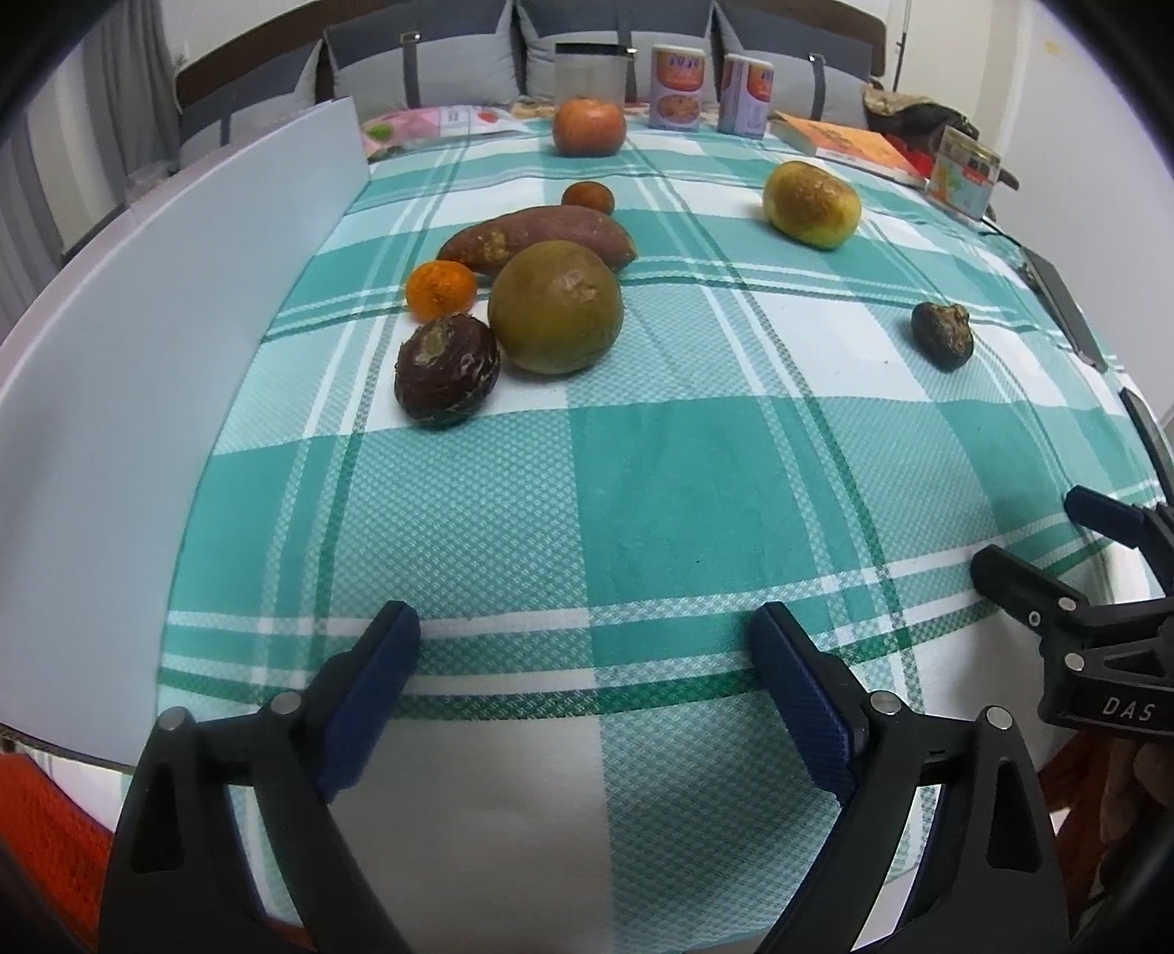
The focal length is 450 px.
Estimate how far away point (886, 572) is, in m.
0.12
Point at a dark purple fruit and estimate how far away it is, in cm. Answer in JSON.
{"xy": [446, 369], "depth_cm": 13.7}
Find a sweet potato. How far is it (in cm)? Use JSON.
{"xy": [483, 246], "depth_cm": 18.0}
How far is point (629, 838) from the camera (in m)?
0.08
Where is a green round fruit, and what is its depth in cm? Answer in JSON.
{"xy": [556, 306], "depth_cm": 13.7}
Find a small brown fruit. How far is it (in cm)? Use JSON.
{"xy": [596, 197], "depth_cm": 22.4}
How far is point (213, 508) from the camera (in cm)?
13.4
